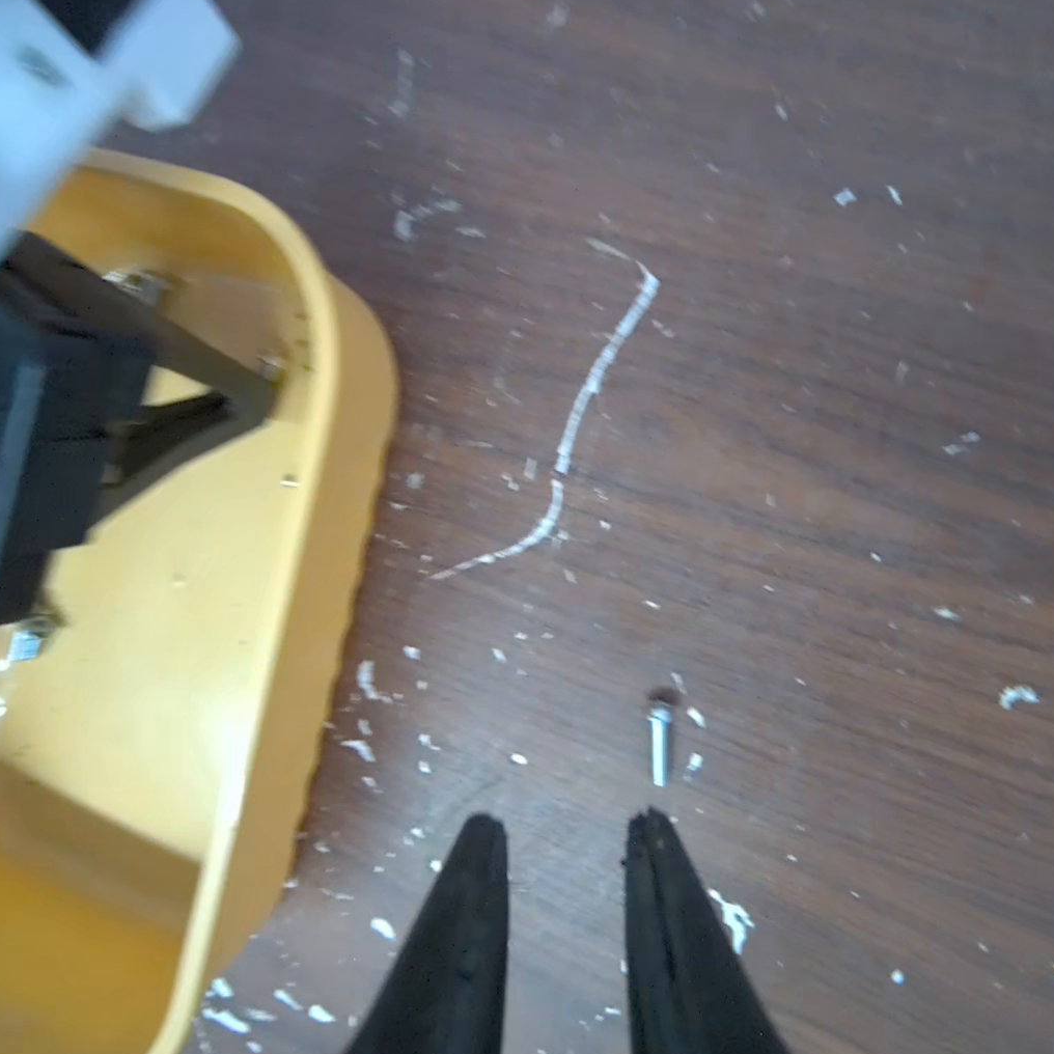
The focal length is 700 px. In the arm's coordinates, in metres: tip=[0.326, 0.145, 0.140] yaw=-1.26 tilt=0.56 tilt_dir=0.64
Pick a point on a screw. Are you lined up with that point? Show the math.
Screw: pixel (661, 711)
Going straight down, the gripper lands at: (639, 667)
Offset right in the image ~ 0.006 m
Offset up in the image ~ -0.013 m
Image right, in the arm's axes = (cos(yaw), sin(yaw)) = (cos(-1.26), sin(-1.26)) = (0.306, -0.952)
Image up, in the arm's axes = (-sin(yaw), cos(yaw)) = (0.952, 0.306)
Move = offset right * image right + offset up * image up = 0.006 * (0.306, -0.952) + (-0.013) * (0.952, 0.306) = (-0.011, -0.010) m
New position = tip + move = (0.326, 0.145) + (-0.011, -0.010) = (0.315, 0.135) m
Length of the move = sqrt((-0.011)**2 + (-0.010)**2) = 0.015 m
Lined up (within 0.02 m)? 0.015 < 0.02, so yes
